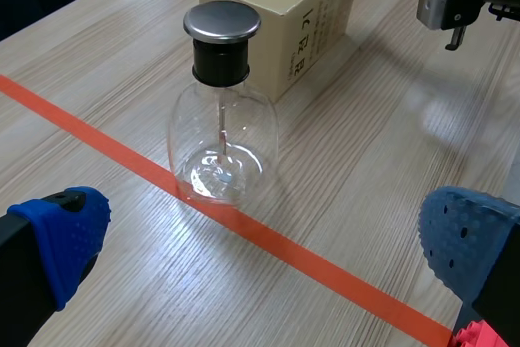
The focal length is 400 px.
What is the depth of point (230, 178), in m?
0.327
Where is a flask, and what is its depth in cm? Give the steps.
Location: (223, 124)
Edges: (223, 1), (223, 203)
Size in the image = 203 − 1 = 202 px
Actual size ≈ 16.0 cm
Distance from the camera = focal length × actual size / size in the image = 400 × 16.0 / 202 = 31.7 cm
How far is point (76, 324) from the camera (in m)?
0.285
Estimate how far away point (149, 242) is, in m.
0.326
